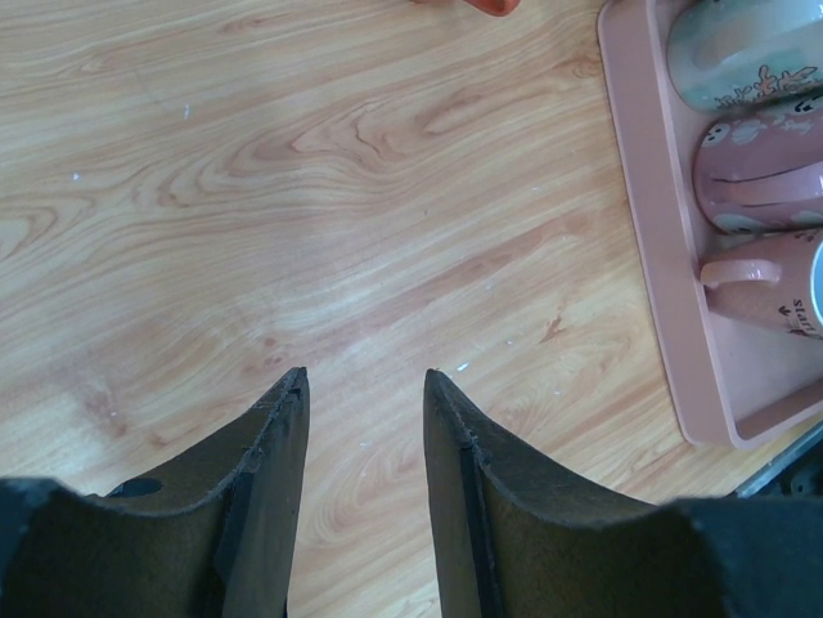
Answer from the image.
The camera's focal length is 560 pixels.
(1) Which side of the white mug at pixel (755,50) do I put my fingers on to slide it farther from the gripper, right or left, in the camera view? Format: JSON
Solution: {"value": "left"}
(2) To approach the white mug from its side facing toward the gripper, should you come in from the left or right, in the camera's view? Format: JSON
Solution: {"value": "left"}
